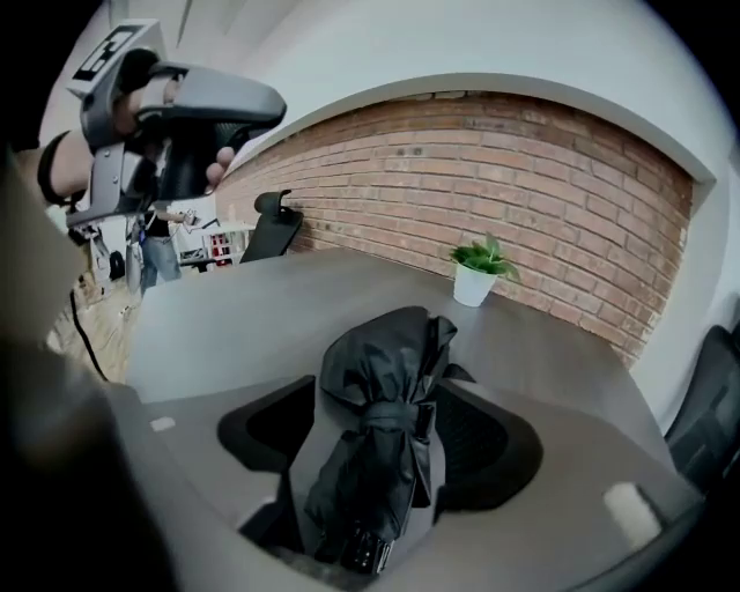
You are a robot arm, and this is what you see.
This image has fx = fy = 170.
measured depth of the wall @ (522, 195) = 386 mm.
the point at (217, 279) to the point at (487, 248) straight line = 704 mm.
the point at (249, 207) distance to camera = 1519 mm.
